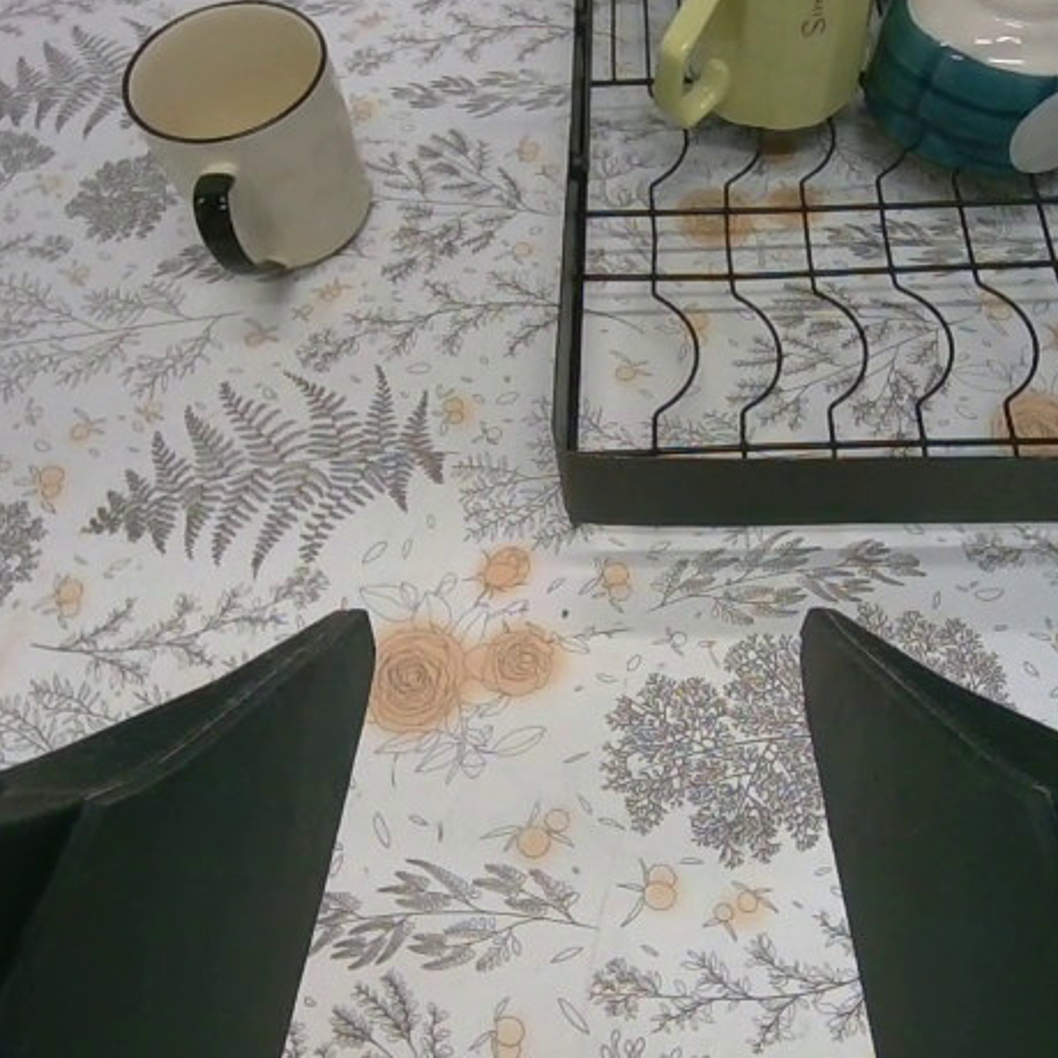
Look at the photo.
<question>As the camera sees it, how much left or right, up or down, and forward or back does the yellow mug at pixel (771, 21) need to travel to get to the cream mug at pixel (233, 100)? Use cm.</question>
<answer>Left by 24.3 centimetres, down by 2.1 centimetres, forward by 2.9 centimetres.</answer>
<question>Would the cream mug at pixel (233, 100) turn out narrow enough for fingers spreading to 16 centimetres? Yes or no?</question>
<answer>Yes.</answer>
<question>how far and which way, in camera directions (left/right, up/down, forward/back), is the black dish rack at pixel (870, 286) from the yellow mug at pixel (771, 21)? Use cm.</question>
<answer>Right by 5.0 centimetres, down by 10.8 centimetres, forward by 2.6 centimetres.</answer>
